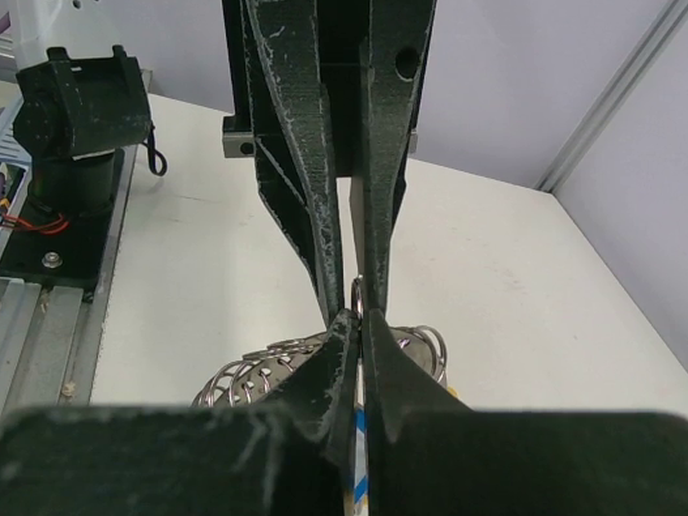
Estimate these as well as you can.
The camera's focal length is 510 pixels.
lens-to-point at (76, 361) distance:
37.1 centimetres
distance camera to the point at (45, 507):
3.1 centimetres
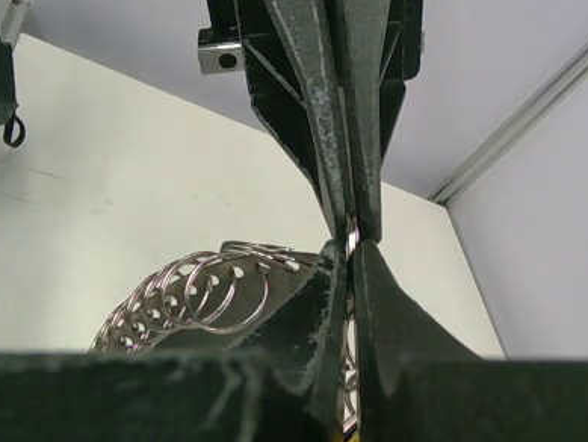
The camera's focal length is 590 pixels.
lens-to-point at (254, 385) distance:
3.4 centimetres
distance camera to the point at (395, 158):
99.8 centimetres
